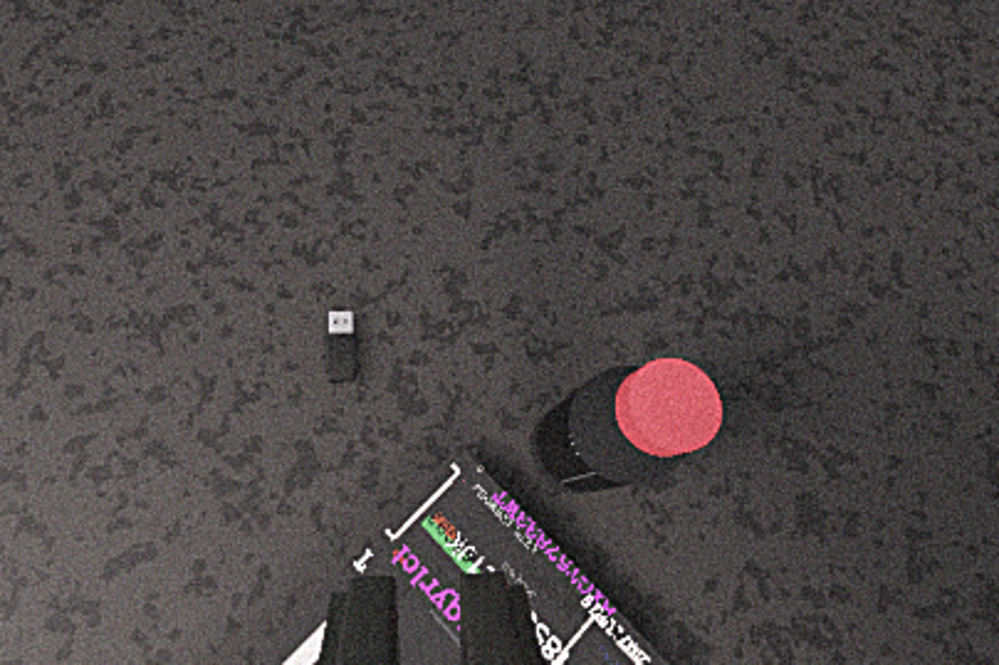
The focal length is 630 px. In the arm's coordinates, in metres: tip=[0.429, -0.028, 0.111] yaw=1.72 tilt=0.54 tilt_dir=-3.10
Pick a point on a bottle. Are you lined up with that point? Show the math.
Bottle: at (626, 426)
Going straight down, the gripper lands at: (399, 571)
Gap right in the image ≈ 0.074 m
Gap up in the image ≈ 0.046 m
Image right, in the arm's axes = (cos(yaw), sin(yaw)) = (cos(1.72), sin(1.72)) = (-0.149, 0.989)
Image up, in the arm's axes = (-sin(yaw), cos(yaw)) = (-0.989, -0.149)
Move = gap right × image right + gap up × image up = 0.074 × (-0.149, 0.989) + 0.046 × (-0.989, -0.149) = (-0.057, 0.066) m
Target = tip + move = (0.429, -0.028) + (-0.057, 0.066) = (0.372, 0.038) m
Length of the move = √((-0.057)² + 0.066²) = 0.087 m
Lined up (within 0.02 m)? 0.087 ≥ 0.02, so no
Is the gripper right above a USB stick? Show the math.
USB stick: at (342, 349)
Going straight down, the gripper lands at: (399, 571)
Gap right in the image ≈ -0.025 m
Gap up in the image ≈ 0.101 m
Image right, in the arm's axes = (cos(yaw), sin(yaw)) = (cos(1.72), sin(1.72)) = (-0.149, 0.989)
Image up, in the arm's axes = (-sin(yaw), cos(yaw)) = (-0.989, -0.149)
Move = gap right × image right + gap up × image up = -0.025 × (-0.149, 0.989) + 0.101 × (-0.989, -0.149) = (-0.096, -0.040) m
Target = tip + move = (0.429, -0.028) + (-0.096, -0.040) = (0.333, -0.068) m
Length of the move = √((-0.096)² + (-0.040)²) = 0.104 m
Lined up (within 0.02 m)? 0.104 ≥ 0.02, so no
